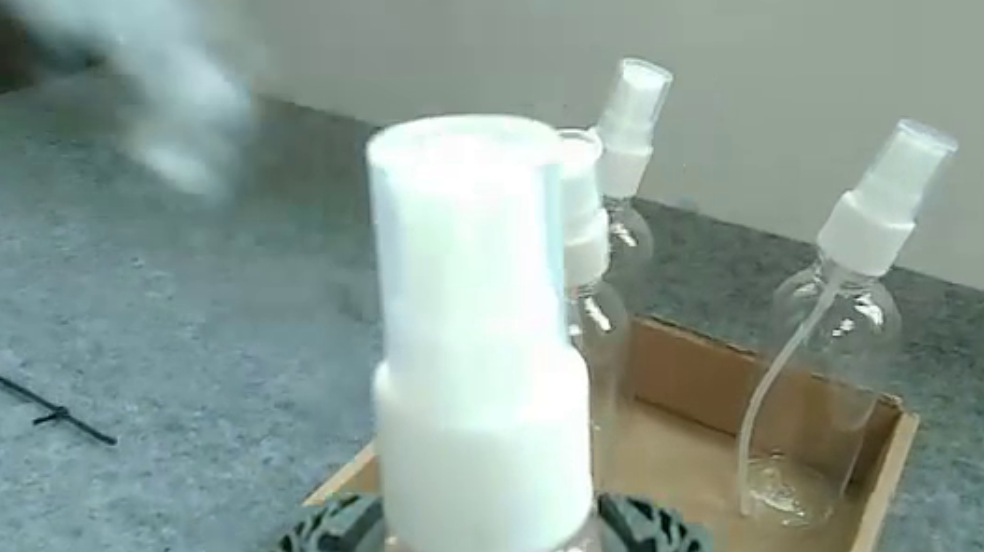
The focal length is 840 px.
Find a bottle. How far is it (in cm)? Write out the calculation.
Pixel: (833, 316)
Endpoints: (774, 302), (899, 339)
Apparent span = √((899 − 774)² + (339 − 302)²) = 130 px
Actual span ≈ 4.0 cm
Distance = focal length × actual span ÷ apparent span = 840 × 4.0 ÷ 130 = 25.8 cm
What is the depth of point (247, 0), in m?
0.611
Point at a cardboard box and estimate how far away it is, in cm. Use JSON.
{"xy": [693, 381], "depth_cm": 34.0}
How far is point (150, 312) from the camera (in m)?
0.411
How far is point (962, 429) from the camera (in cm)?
35.3
